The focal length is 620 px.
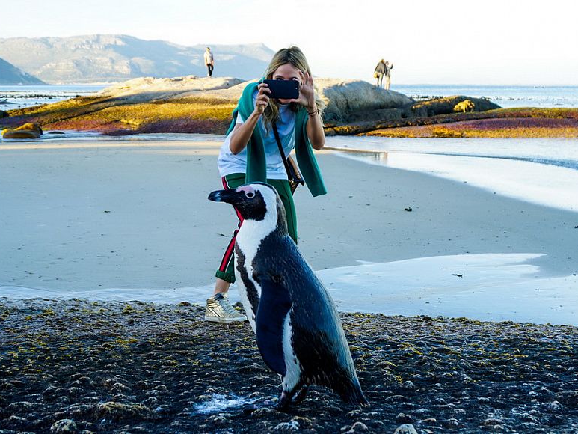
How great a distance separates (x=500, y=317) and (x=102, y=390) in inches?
120

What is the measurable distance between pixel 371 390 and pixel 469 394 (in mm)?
468

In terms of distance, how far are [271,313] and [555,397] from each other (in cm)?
146

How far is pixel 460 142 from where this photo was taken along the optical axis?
19.9 metres

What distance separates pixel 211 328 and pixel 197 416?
1509mm

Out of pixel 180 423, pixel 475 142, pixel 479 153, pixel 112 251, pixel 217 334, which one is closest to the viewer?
pixel 180 423

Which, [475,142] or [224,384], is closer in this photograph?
[224,384]

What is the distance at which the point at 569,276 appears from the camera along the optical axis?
5.81 m

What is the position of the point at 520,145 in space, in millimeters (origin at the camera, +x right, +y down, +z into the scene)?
(6965, -2154, 18906)

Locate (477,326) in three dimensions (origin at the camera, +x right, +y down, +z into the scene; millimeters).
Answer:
(1304, 758, 4336)

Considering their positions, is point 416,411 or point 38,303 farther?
point 38,303

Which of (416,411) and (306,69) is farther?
(306,69)

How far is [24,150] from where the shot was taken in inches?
565

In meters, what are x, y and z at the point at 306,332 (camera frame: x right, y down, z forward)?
(0.07, 0.48, 2.60)

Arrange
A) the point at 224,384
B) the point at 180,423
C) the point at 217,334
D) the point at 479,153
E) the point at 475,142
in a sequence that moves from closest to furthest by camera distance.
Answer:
the point at 180,423 → the point at 224,384 → the point at 217,334 → the point at 479,153 → the point at 475,142

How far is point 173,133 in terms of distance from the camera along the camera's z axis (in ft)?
71.3

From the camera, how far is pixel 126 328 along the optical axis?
13.9 ft

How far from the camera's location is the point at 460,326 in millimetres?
4326

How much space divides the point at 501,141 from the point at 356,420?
62.0ft

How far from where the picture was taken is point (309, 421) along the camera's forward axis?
2.62 metres

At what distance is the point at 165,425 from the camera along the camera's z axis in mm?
2630

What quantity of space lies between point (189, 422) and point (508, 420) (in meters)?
1.36

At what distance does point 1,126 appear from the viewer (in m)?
24.3
